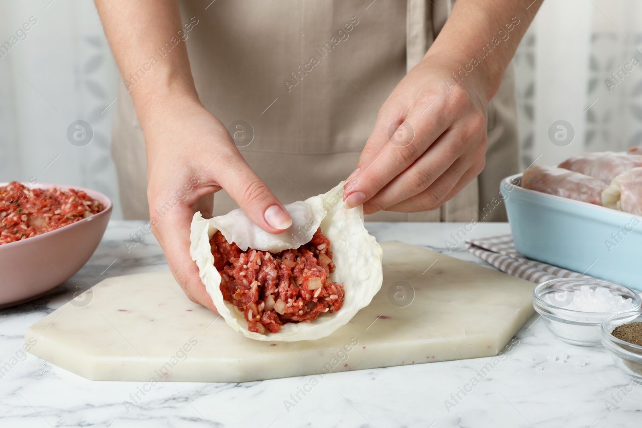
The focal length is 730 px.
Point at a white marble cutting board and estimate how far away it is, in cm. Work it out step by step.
Location: (217, 353)
Edge pixels: (32, 345), (533, 311)
Span in the image = √((533 - 32)² + (345 - 311)²) = 502 px
Actual span ≈ 35.5 cm
Distance from the camera = focal length · actual span / span in the image = 730 · 35.5 / 502 = 51.6 cm
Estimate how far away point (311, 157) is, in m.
0.75
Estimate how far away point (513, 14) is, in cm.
60.5
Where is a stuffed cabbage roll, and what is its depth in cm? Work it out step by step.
Location: (288, 269)
Edge pixels: (200, 272), (380, 265)
Span in the image = √((380 - 200)² + (272 - 265)²) = 180 px
Actual span ≈ 12.8 cm
Distance from the camera = focal length · actual span / span in the image = 730 · 12.8 / 180 = 51.9 cm
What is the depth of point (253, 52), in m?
0.71
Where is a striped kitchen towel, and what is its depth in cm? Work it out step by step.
Location: (516, 260)
Edge pixels: (466, 241), (592, 277)
Span in the image = √((592 - 466)² + (277 - 241)²) = 131 px
Actual span ≈ 11.5 cm
Distance from the camera = focal length · actual span / span in the image = 730 · 11.5 / 131 = 64.1 cm
